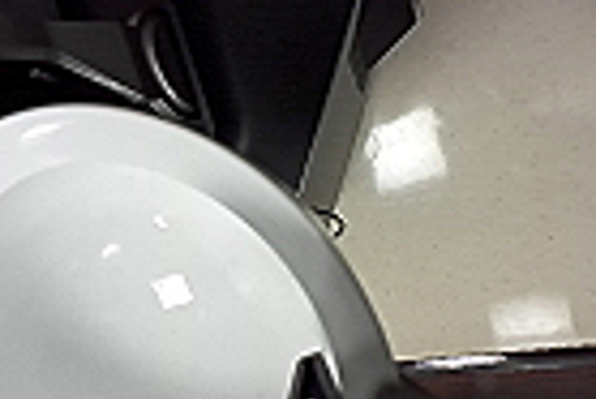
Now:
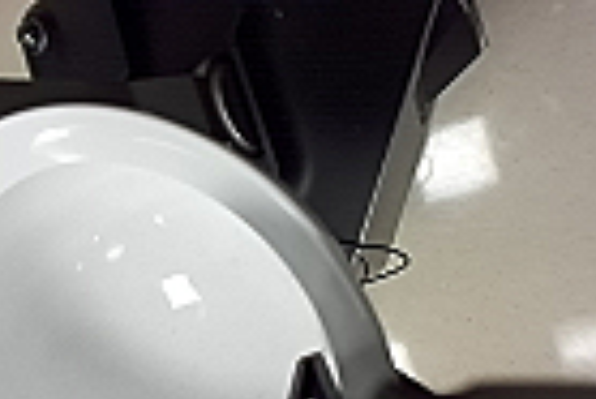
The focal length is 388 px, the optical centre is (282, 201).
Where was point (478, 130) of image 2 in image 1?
[417, 106]
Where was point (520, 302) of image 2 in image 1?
[452, 272]
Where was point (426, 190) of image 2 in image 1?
[368, 168]
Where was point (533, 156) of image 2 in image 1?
[467, 132]
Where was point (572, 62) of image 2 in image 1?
[503, 42]
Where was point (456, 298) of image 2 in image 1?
[395, 270]
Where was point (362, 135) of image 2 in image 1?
[298, 95]
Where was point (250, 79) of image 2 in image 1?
[186, 34]
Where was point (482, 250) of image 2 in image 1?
[419, 224]
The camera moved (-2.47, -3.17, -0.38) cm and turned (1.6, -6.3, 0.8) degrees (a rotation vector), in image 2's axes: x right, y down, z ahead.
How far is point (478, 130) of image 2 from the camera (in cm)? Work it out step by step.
In image 1: (417, 106)
Lens distortion: small
With the camera's turn undone = (417, 106) rotated by (-1.6, 6.3, -0.8) degrees = (464, 111)
Parallax in y = 111 - 130 = -19 px
Pixels from centre = 111 - 201 = -90 px
Depth = (focal length * move down - pixels from centre * move ahead) / parallax = (388 * (-3.17) - (-90) * (-0.38)) / (-19) = (-1229.96 - 34.2) / (-19) = -1264.16 / (-19) = 66.5 cm
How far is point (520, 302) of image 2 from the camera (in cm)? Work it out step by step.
In image 1: (452, 272)
Lens distortion: small
With the camera's turn undone = (452, 272) rotated by (-1.6, 6.3, -0.8) degrees = (508, 285)
Parallax in y = 285 - 302 = -17 px
Pixels from centre = 285 - 201 = 84 px
Depth = (focal length * move down - pixels from centre * move ahead) / parallax = (388 * (-3.17) - 84 * (-0.38)) / (-17) = (-1229.96 - (-31.92)) / (-17) = -1198.04 / (-17) = 70.5 cm
